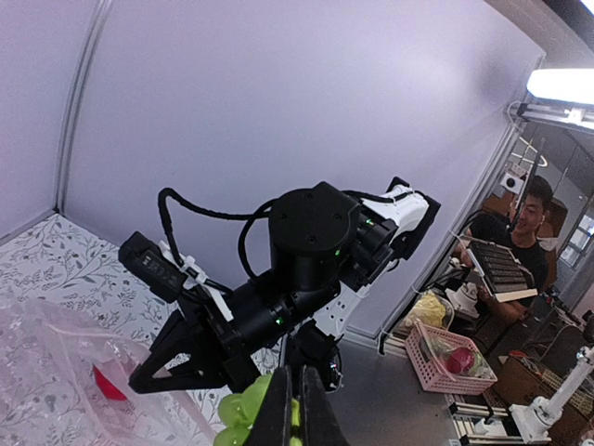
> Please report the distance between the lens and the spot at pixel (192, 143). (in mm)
The depth is 695 mm.
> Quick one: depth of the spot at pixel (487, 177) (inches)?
About 26.2 in.
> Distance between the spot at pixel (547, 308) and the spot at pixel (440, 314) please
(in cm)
Roughly 284.4 cm.
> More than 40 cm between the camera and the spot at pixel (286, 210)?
no
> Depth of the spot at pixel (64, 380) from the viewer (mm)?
I'd say 380 mm.
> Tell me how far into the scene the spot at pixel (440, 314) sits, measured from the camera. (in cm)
97.0 cm, roughly.
